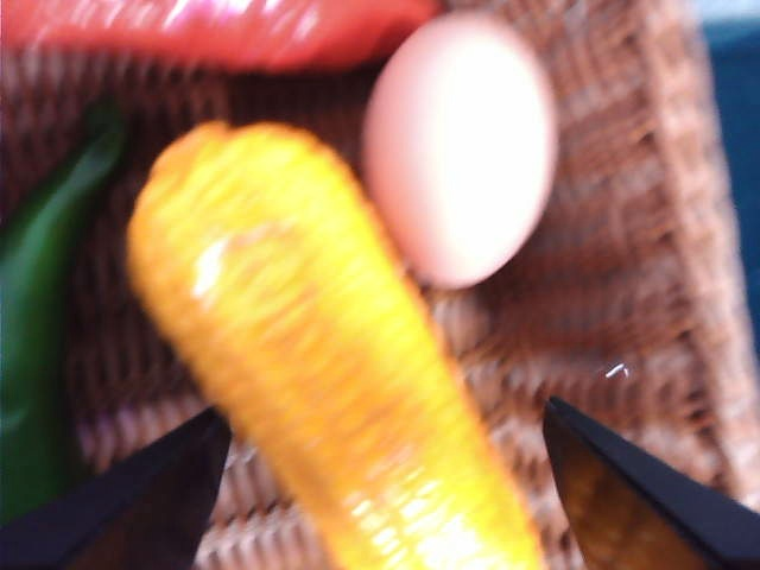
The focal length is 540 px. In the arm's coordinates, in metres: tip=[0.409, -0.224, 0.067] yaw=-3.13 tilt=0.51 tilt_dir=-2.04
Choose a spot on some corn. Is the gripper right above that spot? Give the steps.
Corn: pixel (320, 393)
Where the gripper would land: (393, 415)
Offset right in the image ≈ -0.019 m
Offset up in the image ≈ 0.007 m
Image right, in the arm's axes = (cos(yaw), sin(yaw)) = (cos(-3.13), sin(-3.13)) = (-1.000, -0.012)
Image up, in the arm's axes = (-sin(yaw), cos(yaw)) = (0.012, -1.000)
Move = offset right × image right + offset up × image up = -0.019 × (-1.000, -0.012) + 0.007 × (0.012, -1.000) = (0.019, -0.007) m
Target = tip + move = (0.409, -0.224) + (0.019, -0.007) = (0.428, -0.231) m
Distance to move = √(0.019² + (-0.007)²) = 0.02025 m
Lined up (within 0.02 m)? 0.02025 ≥ 0.02, so no
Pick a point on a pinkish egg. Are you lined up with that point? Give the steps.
Pinkish egg: pixel (461, 150)
Where the gripper would land: (393, 415)
Offset right in the image ≈ 0.013 m
Offset up in the image ≈ 0.059 m
Image right, in the arm's axes = (cos(yaw), sin(yaw)) = (cos(-3.13), sin(-3.13)) = (-1.000, -0.012)
Image up, in the arm's axes = (-sin(yaw), cos(yaw)) = (0.012, -1.000)
Move = offset right × image right + offset up × image up = 0.013 × (-1.000, -0.012) + 0.059 × (0.012, -1.000) = (-0.012, -0.059) m
Target = tip + move = (0.409, -0.224) + (-0.012, -0.059) = (0.397, -0.283) m
Distance to move = √((-0.012)² + (-0.059)²) = 0.060 m
Lined up (within 0.02 m)? 0.060 ≥ 0.02, so no
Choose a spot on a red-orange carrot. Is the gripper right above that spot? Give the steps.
Red-orange carrot: pixel (225, 30)
Where the gripper would land: (393, 415)
Offset right in the image ≈ -0.038 m
Offset up in the image ≈ 0.083 m
Image right, in the arm's axes = (cos(yaw), sin(yaw)) = (cos(-3.13), sin(-3.13)) = (-1.000, -0.012)
Image up, in the arm's axes = (-sin(yaw), cos(yaw)) = (0.012, -1.000)
Move = offset right × image right + offset up × image up = -0.038 × (-1.000, -0.012) + 0.083 × (0.012, -1.000) = (0.039, -0.083) m
Target = tip + move = (0.409, -0.224) + (0.039, -0.083) = (0.448, -0.307) m
Distance to move = √(0.039² + (-0.083)²) = 0.092 m
Lined up (within 0.02 m)? 0.092 ≥ 0.02, so no
